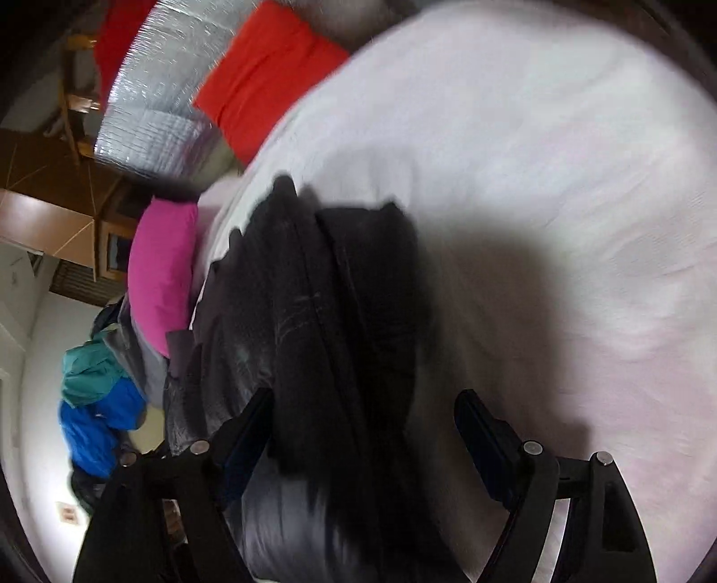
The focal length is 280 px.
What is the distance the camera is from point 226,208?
1.705 feet

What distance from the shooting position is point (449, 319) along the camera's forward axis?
138 millimetres

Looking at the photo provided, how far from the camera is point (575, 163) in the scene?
10.2 cm

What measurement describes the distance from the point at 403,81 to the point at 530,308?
0.313 m

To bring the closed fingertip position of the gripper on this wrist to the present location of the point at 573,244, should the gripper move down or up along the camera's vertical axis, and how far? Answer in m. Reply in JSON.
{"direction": "up", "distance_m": 0.071}

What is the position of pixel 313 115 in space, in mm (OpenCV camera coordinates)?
(-84, -337, 372)

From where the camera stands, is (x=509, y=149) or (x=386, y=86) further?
(x=386, y=86)

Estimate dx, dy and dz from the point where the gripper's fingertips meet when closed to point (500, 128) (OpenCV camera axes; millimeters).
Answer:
(96, -167, 14)

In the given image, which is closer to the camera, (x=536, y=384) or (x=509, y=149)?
(x=536, y=384)

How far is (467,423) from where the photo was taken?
94 mm

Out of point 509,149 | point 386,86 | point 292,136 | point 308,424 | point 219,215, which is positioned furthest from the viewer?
point 219,215

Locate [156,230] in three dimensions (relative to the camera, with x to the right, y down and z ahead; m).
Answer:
(-0.484, -0.197, 0.487)

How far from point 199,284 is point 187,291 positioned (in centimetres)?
4.3

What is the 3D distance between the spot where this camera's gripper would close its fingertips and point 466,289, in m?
0.073

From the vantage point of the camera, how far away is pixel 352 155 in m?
0.253

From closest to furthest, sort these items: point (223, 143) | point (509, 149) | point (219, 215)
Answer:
1. point (509, 149)
2. point (219, 215)
3. point (223, 143)

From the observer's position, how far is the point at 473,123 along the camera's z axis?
162 mm

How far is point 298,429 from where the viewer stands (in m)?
0.089

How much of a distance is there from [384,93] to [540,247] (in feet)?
0.946

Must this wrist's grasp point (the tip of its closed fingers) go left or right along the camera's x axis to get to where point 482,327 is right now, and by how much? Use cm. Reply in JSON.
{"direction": "right", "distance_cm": 5.8}

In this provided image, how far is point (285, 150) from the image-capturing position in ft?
1.316

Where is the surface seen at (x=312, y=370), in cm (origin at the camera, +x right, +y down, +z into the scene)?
(-1.9, 2.1, 10.0)

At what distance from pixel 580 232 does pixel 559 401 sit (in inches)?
3.22

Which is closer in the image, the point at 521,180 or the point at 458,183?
the point at 521,180

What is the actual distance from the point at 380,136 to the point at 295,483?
28.6cm

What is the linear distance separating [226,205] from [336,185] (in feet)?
1.318

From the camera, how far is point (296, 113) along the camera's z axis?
428mm
